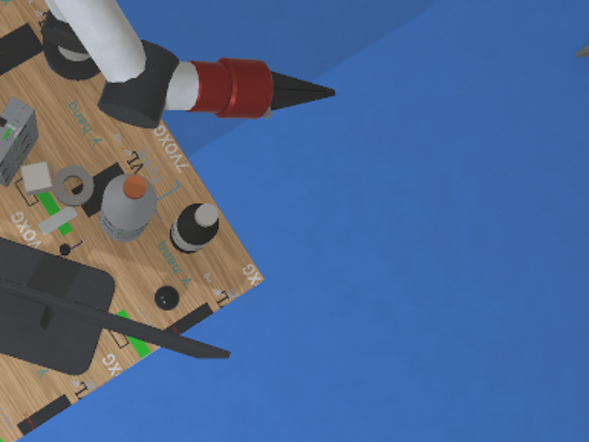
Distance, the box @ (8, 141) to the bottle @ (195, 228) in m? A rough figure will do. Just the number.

0.3

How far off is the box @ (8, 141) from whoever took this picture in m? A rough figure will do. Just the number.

1.4

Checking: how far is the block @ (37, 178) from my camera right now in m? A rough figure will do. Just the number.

1.5

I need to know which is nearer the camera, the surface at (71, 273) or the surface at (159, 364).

surface at (71, 273)

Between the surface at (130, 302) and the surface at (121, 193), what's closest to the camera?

surface at (121, 193)

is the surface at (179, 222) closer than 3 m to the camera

yes

